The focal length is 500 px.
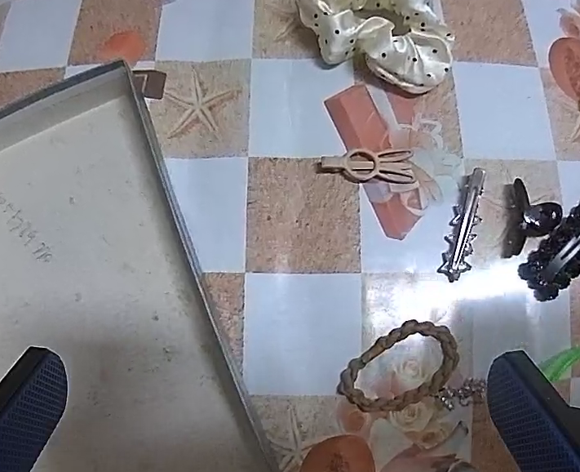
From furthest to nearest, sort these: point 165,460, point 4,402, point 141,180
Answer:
point 141,180 > point 165,460 > point 4,402

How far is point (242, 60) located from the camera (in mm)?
302

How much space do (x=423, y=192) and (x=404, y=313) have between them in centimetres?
7.0

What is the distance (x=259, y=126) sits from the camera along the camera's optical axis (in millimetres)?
293

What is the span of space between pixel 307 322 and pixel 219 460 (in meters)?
0.09

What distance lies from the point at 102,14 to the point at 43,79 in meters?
0.06

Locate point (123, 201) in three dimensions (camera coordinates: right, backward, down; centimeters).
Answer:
(-9.6, -27.9, -1.9)

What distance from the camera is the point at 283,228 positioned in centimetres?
28.1

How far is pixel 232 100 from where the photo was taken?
11.68 inches

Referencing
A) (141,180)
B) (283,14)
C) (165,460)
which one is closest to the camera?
(165,460)

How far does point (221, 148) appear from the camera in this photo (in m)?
0.29

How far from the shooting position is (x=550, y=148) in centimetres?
28.6

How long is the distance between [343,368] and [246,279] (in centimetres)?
7.2

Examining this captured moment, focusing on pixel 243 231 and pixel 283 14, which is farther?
pixel 283 14

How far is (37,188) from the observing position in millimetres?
280

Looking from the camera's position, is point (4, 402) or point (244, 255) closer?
point (4, 402)

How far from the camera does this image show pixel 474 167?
0.934ft

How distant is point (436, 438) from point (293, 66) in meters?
0.23

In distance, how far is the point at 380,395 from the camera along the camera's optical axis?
0.859ft

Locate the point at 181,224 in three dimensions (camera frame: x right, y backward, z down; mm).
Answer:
(-56, -255, -5)

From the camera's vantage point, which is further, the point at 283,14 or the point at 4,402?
the point at 283,14

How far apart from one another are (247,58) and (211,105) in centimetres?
3.9

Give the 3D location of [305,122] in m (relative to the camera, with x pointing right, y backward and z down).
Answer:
(0.009, -0.293, -0.067)
